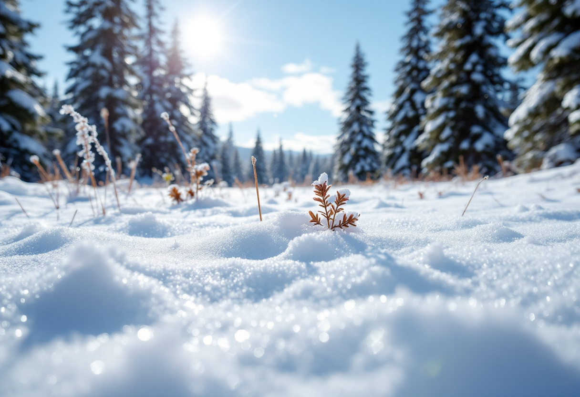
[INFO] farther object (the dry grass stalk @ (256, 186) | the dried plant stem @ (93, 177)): the dried plant stem
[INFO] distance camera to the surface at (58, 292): 34 centimetres
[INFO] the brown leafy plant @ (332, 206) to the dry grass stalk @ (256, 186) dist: 14 centimetres
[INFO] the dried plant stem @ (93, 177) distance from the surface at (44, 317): 57 centimetres
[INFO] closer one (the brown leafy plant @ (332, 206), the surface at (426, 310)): the surface at (426, 310)
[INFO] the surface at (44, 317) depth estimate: 32 centimetres
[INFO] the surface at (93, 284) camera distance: 35 centimetres
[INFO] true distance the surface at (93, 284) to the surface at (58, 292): 3 centimetres
